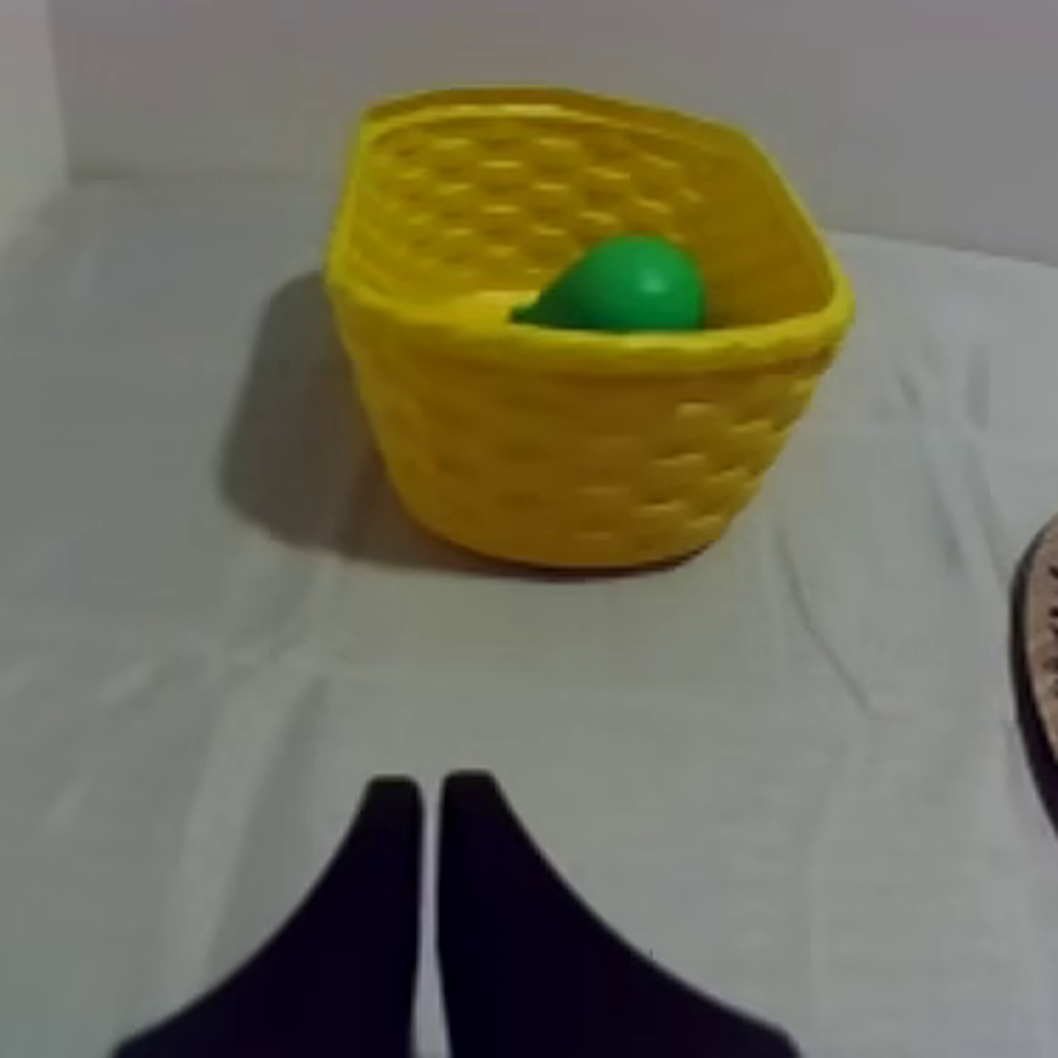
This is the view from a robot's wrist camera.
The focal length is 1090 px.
the basket located at (578, 445) width estimate: 17 cm
